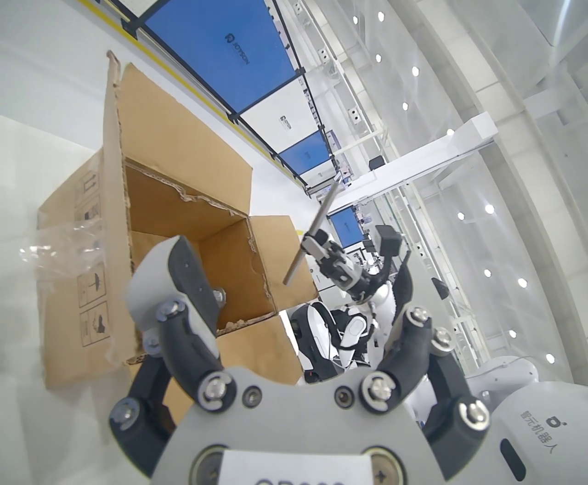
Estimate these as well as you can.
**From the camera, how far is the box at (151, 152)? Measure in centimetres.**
28.6

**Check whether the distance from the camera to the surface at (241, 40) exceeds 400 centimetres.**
No.

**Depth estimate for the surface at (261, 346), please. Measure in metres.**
0.349

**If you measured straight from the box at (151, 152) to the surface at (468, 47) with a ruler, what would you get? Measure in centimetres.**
907.8

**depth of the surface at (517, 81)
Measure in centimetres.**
520.8

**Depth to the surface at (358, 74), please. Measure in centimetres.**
841.2

